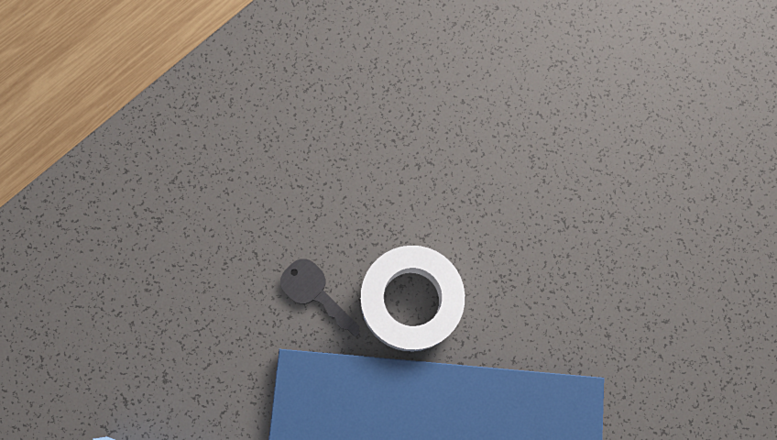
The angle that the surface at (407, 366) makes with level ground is 1 deg.
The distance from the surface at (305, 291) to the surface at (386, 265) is 1.9 inches.
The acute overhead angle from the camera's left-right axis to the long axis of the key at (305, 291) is 45 deg.
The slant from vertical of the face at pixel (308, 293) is 90 deg.
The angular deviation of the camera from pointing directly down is 12 deg.
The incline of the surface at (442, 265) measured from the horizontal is 0 deg.
